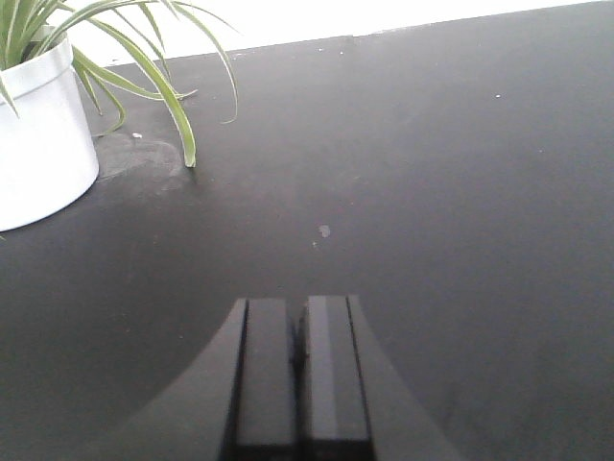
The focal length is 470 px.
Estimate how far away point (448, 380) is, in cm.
24.3
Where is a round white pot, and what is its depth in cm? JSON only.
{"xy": [48, 154], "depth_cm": 39.8}
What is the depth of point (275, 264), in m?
0.332
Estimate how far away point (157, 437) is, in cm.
6.8
